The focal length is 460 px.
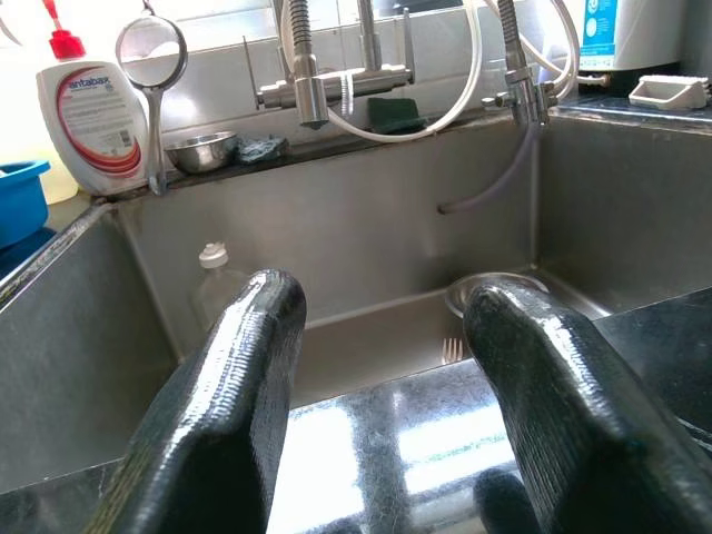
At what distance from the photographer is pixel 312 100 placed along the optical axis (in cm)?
32.6

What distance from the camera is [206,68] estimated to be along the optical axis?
0.511 meters

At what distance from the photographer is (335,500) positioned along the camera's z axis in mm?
100

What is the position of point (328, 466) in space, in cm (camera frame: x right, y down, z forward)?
(-0.8, 4.9, 10.9)

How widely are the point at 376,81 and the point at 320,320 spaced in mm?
310

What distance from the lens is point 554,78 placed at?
54.6 cm

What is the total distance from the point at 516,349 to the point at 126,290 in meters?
0.464

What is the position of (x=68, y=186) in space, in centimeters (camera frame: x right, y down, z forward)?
(-32.5, -8.8, 48.5)

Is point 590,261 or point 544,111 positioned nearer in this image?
point 544,111

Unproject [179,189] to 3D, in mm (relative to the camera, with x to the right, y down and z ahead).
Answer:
(-206, -86, 497)

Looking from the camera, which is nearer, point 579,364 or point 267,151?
point 579,364

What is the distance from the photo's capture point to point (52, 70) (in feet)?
1.417

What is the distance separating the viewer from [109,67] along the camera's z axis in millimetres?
453

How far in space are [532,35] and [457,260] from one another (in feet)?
0.993

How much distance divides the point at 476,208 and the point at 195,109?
14.84 inches

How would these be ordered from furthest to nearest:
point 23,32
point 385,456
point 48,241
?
point 23,32 → point 48,241 → point 385,456

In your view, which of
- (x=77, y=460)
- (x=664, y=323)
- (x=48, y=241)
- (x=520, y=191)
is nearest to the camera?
(x=664, y=323)

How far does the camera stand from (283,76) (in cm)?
51.7

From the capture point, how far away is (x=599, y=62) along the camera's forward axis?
1.757 ft

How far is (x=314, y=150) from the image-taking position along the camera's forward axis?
526 millimetres

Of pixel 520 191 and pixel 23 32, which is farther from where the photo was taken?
pixel 520 191

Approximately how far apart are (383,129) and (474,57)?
0.149 m

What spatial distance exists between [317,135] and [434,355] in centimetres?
30.0
